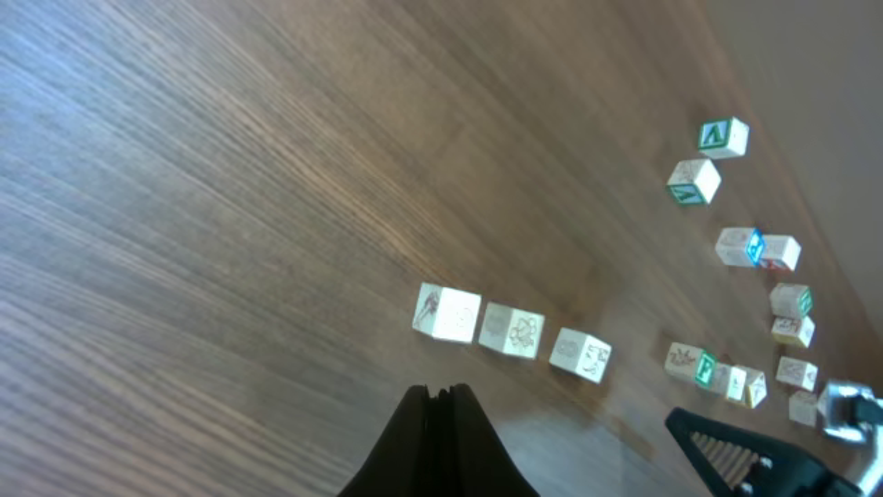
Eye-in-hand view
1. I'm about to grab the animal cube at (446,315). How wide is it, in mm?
Roughly 38 mm.
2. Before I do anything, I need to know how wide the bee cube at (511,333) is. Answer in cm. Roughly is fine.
Roughly 4 cm.
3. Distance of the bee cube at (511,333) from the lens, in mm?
Roughly 293 mm.
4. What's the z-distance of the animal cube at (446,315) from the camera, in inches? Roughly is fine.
Roughly 11 in.
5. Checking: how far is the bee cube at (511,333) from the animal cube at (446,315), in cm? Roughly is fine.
Roughly 5 cm.
